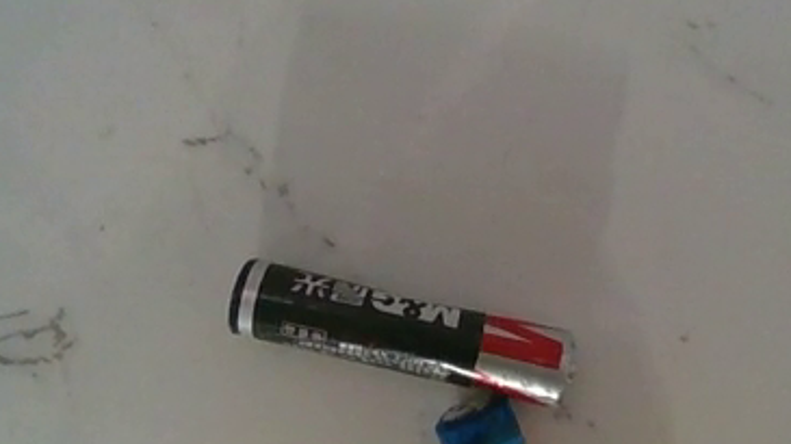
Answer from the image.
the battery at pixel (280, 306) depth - 0.10 m
